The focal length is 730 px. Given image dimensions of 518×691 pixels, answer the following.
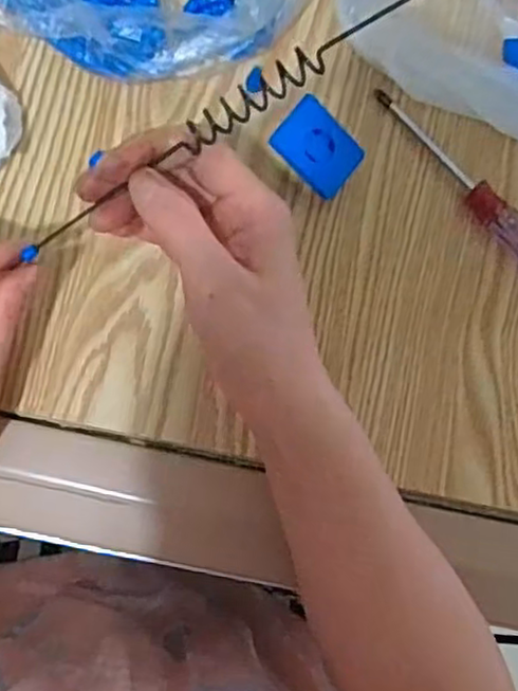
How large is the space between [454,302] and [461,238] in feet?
0.117

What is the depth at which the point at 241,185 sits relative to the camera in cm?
30.1

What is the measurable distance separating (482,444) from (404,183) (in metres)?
0.151

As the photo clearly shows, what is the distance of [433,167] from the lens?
421mm

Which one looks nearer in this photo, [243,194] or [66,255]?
[243,194]

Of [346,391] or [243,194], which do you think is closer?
[243,194]

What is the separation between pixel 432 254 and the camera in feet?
1.355

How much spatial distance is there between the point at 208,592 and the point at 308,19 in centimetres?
38.5

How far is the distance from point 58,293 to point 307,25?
7.94 inches

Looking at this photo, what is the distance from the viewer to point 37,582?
1.810 feet

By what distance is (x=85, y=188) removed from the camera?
305 millimetres

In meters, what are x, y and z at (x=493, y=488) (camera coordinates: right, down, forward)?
(0.130, 0.081, 0.396)

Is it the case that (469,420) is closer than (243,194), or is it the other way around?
(243,194)

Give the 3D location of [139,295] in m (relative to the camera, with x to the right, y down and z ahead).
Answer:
(-0.063, -0.023, 0.392)

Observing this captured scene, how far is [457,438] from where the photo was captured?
398 millimetres

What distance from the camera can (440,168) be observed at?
16.57 inches

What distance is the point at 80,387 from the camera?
38.1 centimetres

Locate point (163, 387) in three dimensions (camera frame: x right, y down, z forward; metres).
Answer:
(-0.050, 0.025, 0.386)

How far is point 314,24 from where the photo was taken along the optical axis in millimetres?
429

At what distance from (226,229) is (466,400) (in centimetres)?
17.6

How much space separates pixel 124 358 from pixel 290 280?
0.117 meters
